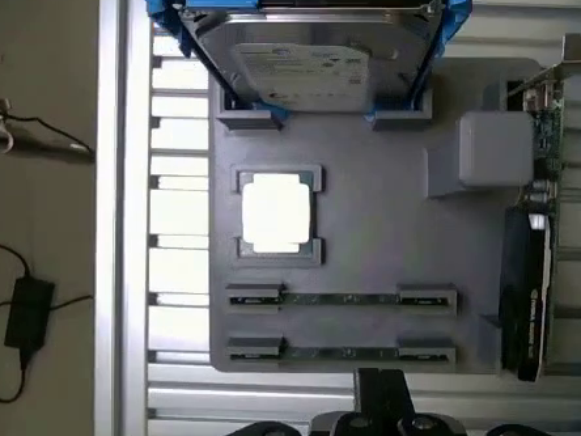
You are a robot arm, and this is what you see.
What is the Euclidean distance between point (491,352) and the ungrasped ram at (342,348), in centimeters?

9.5 cm.

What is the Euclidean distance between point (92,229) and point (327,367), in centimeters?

102.0 cm.

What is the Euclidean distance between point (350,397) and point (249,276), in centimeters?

10.7 cm.

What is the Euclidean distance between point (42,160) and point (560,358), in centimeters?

121.7 cm.

